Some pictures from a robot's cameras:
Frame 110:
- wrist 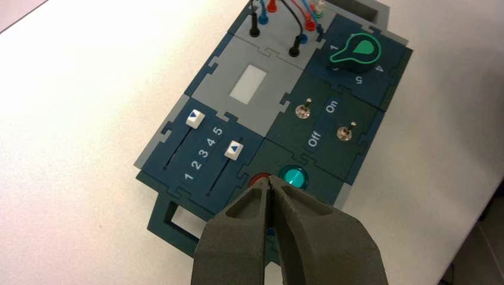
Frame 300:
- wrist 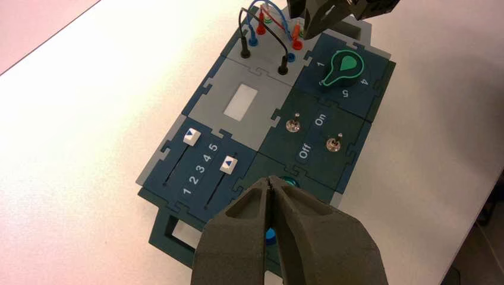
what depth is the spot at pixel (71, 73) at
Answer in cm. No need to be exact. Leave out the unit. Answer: 45
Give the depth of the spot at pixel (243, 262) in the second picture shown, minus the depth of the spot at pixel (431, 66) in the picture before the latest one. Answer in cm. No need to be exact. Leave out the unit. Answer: -35
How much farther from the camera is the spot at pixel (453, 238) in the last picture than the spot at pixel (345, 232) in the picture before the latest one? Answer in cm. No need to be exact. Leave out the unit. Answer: 28
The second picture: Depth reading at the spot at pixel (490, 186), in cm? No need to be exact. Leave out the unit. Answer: 38
